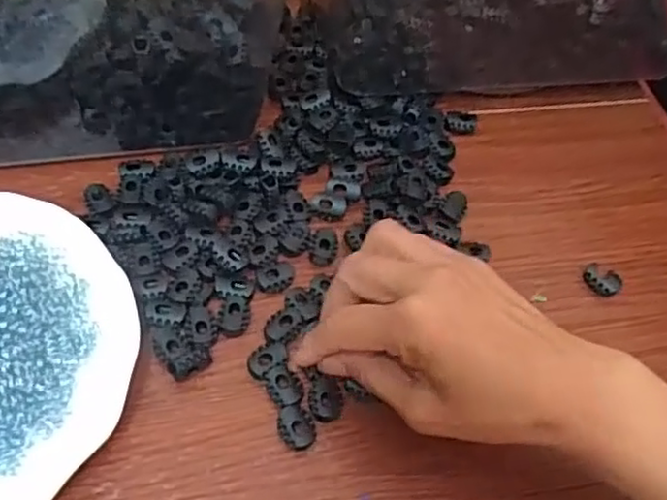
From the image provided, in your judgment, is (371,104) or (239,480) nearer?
(239,480)

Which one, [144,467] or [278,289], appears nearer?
[144,467]

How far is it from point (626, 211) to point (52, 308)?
36.1cm

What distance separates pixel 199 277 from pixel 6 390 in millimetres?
114

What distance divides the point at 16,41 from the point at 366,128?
23.2 centimetres

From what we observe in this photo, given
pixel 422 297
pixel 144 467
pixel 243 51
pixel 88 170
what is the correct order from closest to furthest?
1. pixel 422 297
2. pixel 144 467
3. pixel 243 51
4. pixel 88 170

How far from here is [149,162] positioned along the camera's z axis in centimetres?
42.1

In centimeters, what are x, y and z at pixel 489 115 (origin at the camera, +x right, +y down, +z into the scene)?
(11.2, -9.6, 49.1)

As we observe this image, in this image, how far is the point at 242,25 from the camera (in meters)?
0.411

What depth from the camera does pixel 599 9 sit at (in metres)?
0.437

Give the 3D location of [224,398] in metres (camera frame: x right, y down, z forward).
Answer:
(-0.058, 0.079, 0.359)

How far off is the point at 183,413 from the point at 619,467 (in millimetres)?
208

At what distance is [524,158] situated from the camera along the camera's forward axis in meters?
0.469

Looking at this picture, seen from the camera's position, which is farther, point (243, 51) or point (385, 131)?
point (385, 131)

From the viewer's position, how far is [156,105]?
15.79 inches

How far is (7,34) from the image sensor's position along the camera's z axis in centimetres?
43.0

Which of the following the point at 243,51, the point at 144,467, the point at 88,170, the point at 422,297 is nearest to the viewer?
the point at 422,297

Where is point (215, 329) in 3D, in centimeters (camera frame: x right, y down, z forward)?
(-6.4, 4.3, 36.7)

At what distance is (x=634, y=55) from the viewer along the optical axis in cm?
49.2

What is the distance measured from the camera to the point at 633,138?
1.613ft

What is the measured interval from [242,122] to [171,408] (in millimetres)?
186

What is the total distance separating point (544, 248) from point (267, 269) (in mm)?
177

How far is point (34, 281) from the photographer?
34.8 cm
